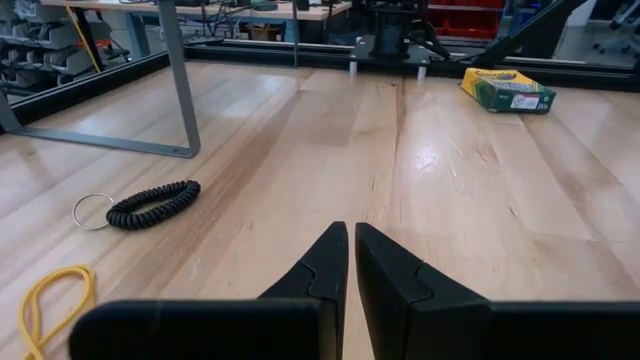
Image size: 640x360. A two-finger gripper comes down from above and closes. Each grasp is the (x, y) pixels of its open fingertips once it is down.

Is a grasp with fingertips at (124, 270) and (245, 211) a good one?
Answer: No

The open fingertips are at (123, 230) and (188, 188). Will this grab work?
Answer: No

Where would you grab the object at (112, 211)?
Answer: [[144, 186], [168, 236]]

